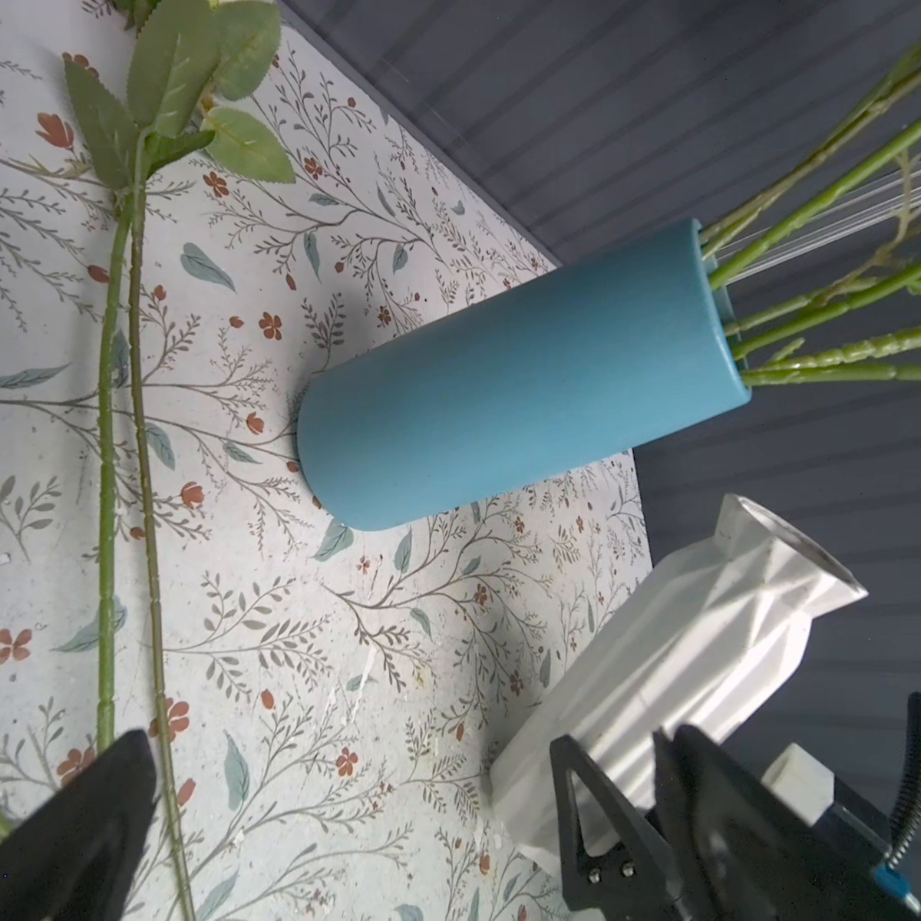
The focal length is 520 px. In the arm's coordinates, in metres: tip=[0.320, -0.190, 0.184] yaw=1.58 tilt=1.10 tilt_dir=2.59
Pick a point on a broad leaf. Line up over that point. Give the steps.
Broad leaf: pixel (246, 148)
Going straight down, the gripper lands at: (86, 723)
Error right in the image ≈ 0.010 m
Error up in the image ≈ 0.268 m
Image right, in the arm's axes = (cos(yaw), sin(yaw)) = (cos(1.58), sin(1.58)) = (-0.009, 1.000)
Image up, in the arm's axes = (-sin(yaw), cos(yaw)) = (-1.000, -0.009)
Move = error right × image right + error up × image up = 0.010 × (-0.009, 1.000) + 0.268 × (-1.000, -0.009) = (-0.268, 0.008) m
Goal = tip + move = (0.320, -0.190) + (-0.268, 0.008) = (0.052, -0.182) m
Length of the move = √((-0.268)² + 0.008²) = 0.268 m
Lined up before the move (within 0.02 m)? 0.268 ≥ 0.02, so no
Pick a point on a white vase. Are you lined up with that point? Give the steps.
White vase: pixel (696, 650)
Going straight down, the gripper lands at: (86, 723)
Error right in the image ≈ 0.237 m
Error up in the image ≈ 0.027 m
Image right, in the arm's axes = (cos(yaw), sin(yaw)) = (cos(1.58), sin(1.58)) = (-0.009, 1.000)
Image up, in the arm's axes = (-sin(yaw), cos(yaw)) = (-1.000, -0.009)
Move = error right × image right + error up × image up = 0.237 × (-0.009, 1.000) + 0.027 × (-1.000, -0.009) = (-0.029, 0.237) m
Goal = tip + move = (0.320, -0.190) + (-0.029, 0.237) = (0.291, 0.047) m
Length of the move = √((-0.029)² + 0.237²) = 0.239 m
Lined up (within 0.02 m)? 0.239 ≥ 0.02, so no
